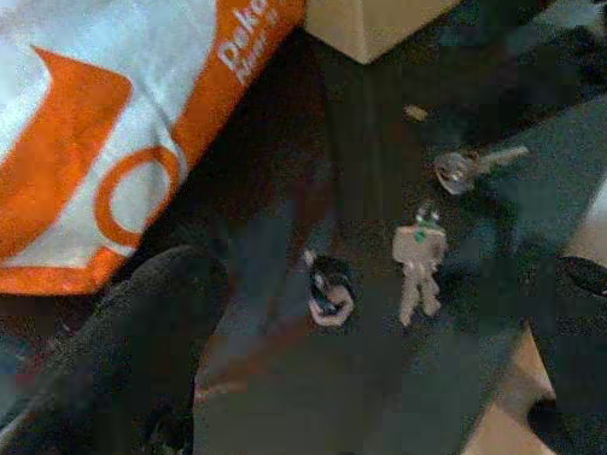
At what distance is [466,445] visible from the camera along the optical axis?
0.723 ft

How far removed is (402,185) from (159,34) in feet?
0.52

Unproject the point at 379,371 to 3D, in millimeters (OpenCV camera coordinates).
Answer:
(38, 72, 243)

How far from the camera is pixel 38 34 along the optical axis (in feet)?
0.71

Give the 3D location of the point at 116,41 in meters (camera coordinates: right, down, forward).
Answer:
(-0.089, -0.089, 0.242)

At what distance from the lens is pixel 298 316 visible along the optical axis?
266 mm

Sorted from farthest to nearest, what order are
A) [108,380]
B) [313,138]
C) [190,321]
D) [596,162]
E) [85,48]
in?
[313,138], [596,162], [85,48], [190,321], [108,380]

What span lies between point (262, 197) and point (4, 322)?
16.9 cm

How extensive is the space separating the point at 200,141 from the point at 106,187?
65 millimetres

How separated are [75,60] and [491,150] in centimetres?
22.8

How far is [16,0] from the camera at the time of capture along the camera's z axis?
0.677 feet

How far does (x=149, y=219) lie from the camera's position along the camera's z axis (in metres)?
0.29

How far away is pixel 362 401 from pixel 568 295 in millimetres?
171

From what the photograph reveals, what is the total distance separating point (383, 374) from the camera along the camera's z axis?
0.793 feet

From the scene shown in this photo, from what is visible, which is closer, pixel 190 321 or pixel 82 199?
pixel 190 321

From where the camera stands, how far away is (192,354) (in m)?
0.09

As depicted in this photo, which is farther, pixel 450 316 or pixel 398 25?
pixel 398 25

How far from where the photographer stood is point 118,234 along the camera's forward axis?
27.9cm

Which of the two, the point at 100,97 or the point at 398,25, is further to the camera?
the point at 398,25

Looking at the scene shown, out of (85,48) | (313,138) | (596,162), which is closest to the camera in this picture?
(85,48)

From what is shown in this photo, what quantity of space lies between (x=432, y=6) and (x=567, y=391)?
34.3 centimetres

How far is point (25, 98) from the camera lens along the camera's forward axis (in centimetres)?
22.2

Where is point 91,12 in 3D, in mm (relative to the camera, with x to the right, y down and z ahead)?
(-96, -98, 229)
